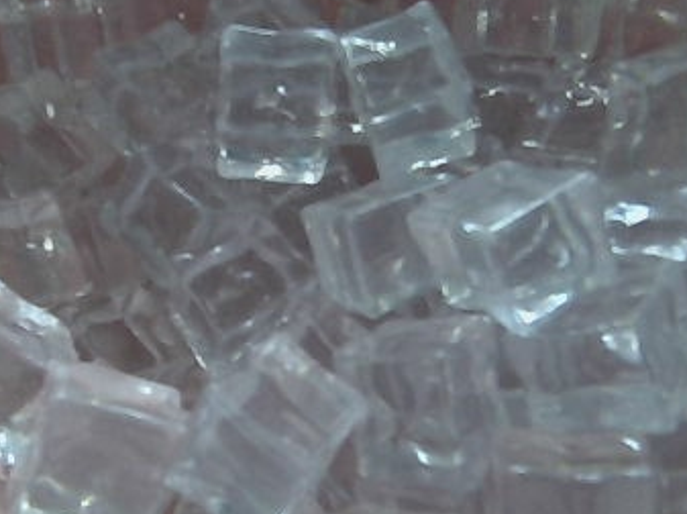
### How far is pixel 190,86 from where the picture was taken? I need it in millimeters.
197 mm

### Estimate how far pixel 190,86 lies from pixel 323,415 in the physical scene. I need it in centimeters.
8.0 cm

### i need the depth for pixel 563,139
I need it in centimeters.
19.7 cm

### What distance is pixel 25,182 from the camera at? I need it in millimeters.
187 mm

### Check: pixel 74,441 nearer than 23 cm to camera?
Yep

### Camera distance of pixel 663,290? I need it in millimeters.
155 mm

